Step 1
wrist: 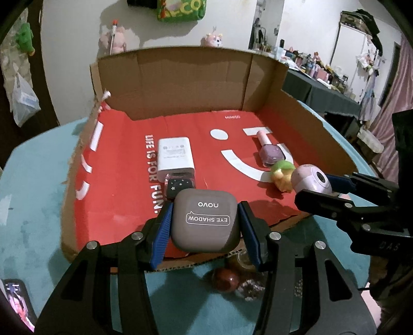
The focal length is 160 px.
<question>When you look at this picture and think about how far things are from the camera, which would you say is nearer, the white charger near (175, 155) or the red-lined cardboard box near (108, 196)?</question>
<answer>The red-lined cardboard box is in front.</answer>
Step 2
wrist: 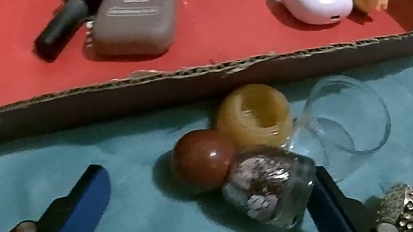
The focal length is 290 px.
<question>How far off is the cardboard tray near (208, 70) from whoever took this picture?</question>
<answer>It's about 10.7 cm away.</answer>
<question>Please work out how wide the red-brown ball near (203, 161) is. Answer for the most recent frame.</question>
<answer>roughly 2.3 cm</answer>
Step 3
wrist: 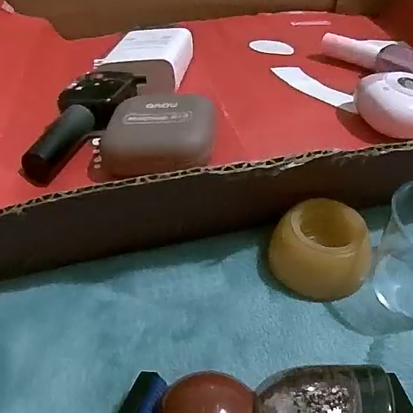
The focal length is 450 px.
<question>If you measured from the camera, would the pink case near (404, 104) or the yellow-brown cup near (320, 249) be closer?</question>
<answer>The yellow-brown cup is nearer the lens.</answer>
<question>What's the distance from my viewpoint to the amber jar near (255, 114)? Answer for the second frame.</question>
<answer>The amber jar near (255, 114) sits about 12.6 cm away.</answer>
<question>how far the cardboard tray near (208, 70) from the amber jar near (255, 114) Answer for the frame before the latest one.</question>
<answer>It's about 3.4 cm.</answer>
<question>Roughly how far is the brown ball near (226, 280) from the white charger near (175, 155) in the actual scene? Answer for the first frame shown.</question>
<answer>Just about 14.9 cm.</answer>
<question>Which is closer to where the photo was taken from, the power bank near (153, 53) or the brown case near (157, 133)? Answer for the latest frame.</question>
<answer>The brown case.</answer>
